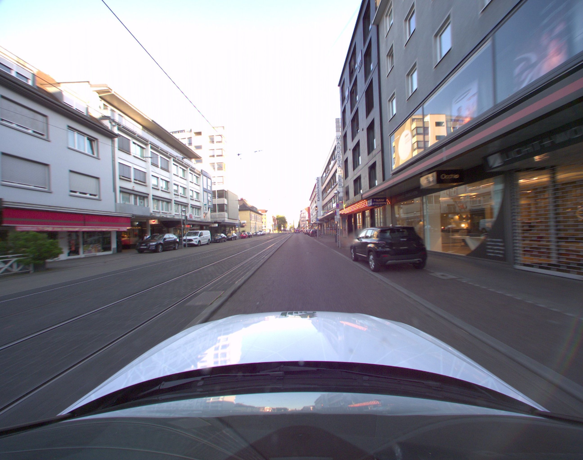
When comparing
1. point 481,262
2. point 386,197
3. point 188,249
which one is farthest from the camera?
point 188,249

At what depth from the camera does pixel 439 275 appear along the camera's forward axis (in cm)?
648

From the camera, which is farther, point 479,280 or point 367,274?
point 367,274

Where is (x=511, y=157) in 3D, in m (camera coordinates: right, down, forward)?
(5.88, -1.92, 5.93)

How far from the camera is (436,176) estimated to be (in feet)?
26.0

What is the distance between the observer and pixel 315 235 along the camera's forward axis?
3762cm

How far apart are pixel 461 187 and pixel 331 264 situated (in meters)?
6.76

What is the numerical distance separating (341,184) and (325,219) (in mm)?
13163

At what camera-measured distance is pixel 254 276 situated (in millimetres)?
7082

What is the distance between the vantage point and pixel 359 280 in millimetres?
6527

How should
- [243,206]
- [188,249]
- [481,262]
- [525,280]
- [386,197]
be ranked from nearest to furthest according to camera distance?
[525,280], [481,262], [386,197], [188,249], [243,206]

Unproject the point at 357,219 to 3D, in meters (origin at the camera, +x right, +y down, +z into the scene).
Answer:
(7.00, -1.03, 24.59)

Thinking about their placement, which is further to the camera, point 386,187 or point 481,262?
point 386,187

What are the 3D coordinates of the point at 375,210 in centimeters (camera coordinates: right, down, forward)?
(689, -160, 1885)

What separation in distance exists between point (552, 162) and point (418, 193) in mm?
5662

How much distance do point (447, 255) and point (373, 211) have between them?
10113 mm

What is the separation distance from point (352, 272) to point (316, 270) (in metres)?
1.31

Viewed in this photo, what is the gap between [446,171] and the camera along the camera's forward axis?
7946mm

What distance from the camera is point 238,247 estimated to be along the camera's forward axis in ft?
64.3

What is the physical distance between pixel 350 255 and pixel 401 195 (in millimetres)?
5080

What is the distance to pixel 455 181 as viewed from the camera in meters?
7.89

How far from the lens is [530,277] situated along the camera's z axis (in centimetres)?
565

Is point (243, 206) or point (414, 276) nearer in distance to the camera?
point (414, 276)
